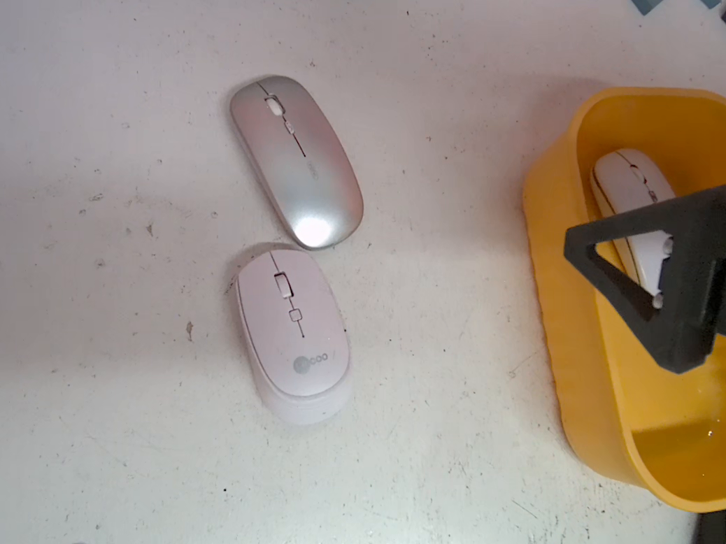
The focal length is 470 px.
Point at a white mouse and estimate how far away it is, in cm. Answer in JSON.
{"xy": [287, 302], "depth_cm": 27.2}
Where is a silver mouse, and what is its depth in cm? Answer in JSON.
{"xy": [291, 145], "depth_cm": 30.0}
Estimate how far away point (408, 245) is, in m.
0.32
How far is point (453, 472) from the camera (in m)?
0.30
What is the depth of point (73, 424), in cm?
26.0
